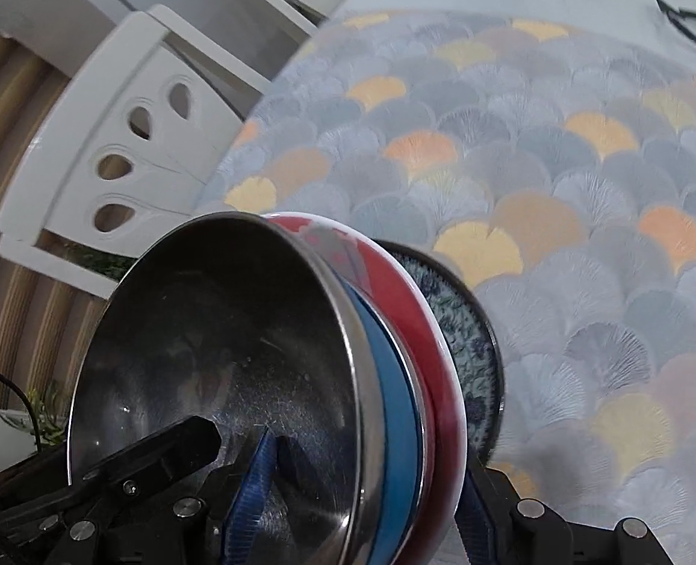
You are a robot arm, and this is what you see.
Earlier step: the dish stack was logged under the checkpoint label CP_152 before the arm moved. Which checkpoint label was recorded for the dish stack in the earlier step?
The recorded checkpoint label was CP_152.
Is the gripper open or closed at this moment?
Partly open, around the dishes
How far is the point located at (x=395, y=426) from me, looking through this camera?
7.4 cm
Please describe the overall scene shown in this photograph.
Several bowls and dishes, including a shiny metal one, are grouped together in front of a table. The table surface has a scalloped pattern in grey, yellow and orange. A white chair with teardrop-shaped cut-outs stands beside it.
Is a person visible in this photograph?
No, there is no person visible in the photograph.
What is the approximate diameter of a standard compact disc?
About 12 centimetres
Find the depth of the grey fan-patterned cloth located at (x=617, y=246).
18.5 cm
Compared with the steel bowl located at (x=226, y=366), is the blue-and-white patterned plate located at (x=467, y=336) closer to the camera?
Nope
What's the depth to the surface at (x=96, y=97)?
31.4 cm
